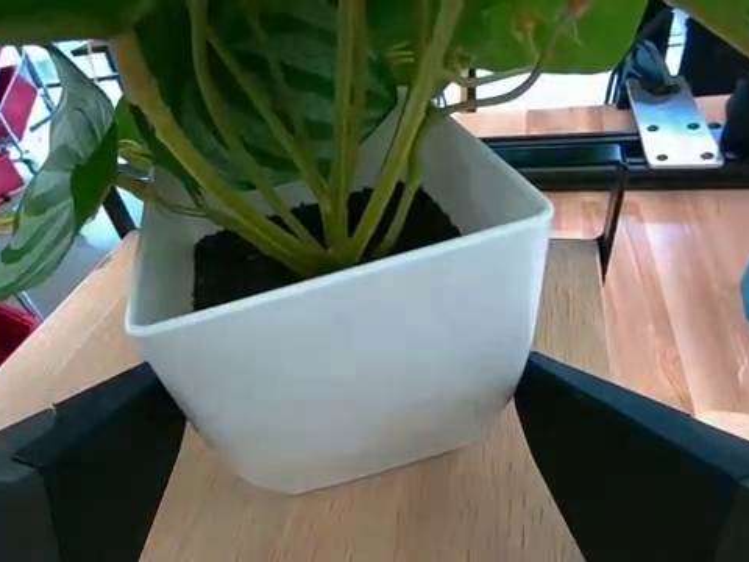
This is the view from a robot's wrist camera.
By how much, and which way, is the white pot at (342, 375) off to the side of the gripper? -> Left 0.5 centimeters
What's the distance to the white pot at (342, 375) from the camera position? -> Approx. 8.5 centimeters
